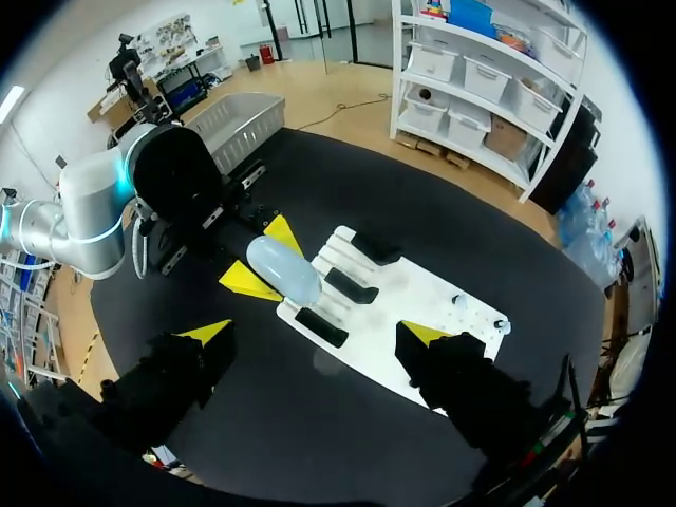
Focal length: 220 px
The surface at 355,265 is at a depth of 29.7 cm.
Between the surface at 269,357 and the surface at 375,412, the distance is 15.2 cm.
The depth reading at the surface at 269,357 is 25.9 cm.
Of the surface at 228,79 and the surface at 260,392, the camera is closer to the surface at 260,392.
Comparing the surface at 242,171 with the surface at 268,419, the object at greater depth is the surface at 242,171.
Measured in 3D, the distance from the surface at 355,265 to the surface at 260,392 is 21.4 cm.
